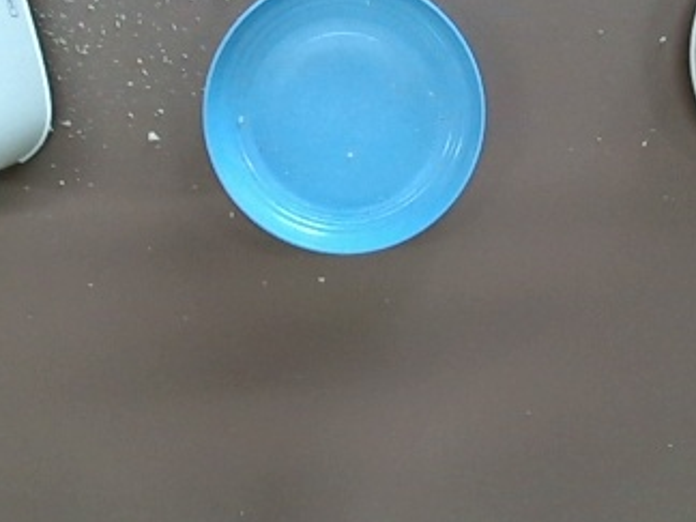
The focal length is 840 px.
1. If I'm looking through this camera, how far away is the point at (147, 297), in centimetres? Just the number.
64.1
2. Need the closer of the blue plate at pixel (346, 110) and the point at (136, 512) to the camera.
blue plate at pixel (346, 110)
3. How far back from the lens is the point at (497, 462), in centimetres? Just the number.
69.1
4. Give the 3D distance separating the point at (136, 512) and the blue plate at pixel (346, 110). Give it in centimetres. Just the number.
37.4
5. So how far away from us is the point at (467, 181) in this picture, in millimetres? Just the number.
621
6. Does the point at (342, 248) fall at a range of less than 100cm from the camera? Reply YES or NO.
YES
